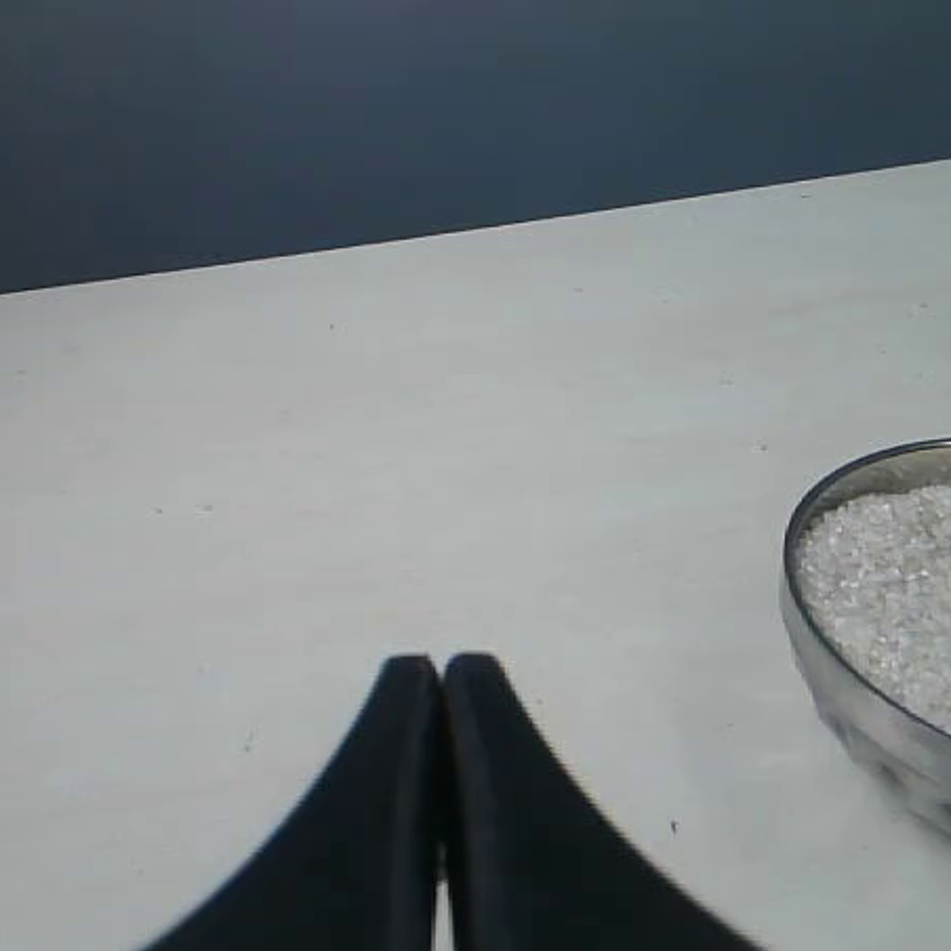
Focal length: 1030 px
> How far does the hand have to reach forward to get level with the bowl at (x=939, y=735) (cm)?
Around 13 cm.
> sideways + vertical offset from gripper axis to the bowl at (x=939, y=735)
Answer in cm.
Right by 13 cm; down by 9 cm.
